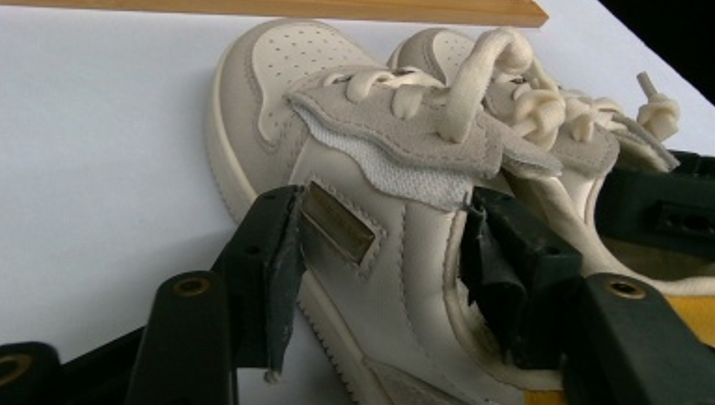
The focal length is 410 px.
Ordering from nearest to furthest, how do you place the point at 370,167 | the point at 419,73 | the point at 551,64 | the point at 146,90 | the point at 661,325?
the point at 661,325 < the point at 370,167 < the point at 419,73 < the point at 146,90 < the point at 551,64

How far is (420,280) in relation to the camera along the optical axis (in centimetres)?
8.3

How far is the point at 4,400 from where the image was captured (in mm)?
49

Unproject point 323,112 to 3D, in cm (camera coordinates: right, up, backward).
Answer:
(-0.8, 2.2, -10.0)

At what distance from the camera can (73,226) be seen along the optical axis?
114 mm

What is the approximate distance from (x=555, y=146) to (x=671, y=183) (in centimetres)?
3.0

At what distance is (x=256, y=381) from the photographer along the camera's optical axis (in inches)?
4.41

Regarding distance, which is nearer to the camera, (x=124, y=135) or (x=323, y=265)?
(x=323, y=265)

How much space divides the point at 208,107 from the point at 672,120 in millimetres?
181

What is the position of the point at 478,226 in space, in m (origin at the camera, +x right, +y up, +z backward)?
(0.026, -0.005, -0.088)

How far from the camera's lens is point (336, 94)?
0.106 m

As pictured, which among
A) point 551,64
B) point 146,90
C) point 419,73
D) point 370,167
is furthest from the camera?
point 551,64

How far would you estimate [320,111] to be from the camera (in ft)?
0.330

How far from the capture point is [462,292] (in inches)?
3.32

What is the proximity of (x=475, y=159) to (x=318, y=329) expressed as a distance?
0.062 meters

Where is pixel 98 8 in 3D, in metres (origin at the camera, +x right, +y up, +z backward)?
(-0.105, 0.078, -0.159)

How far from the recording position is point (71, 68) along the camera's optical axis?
0.462 feet

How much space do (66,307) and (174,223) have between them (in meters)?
0.036

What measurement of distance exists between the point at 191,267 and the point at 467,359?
0.084 metres

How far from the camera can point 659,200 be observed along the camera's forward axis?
0.366 feet

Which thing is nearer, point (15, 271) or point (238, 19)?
point (15, 271)

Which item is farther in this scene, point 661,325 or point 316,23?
point 316,23

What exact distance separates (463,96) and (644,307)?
0.176 ft
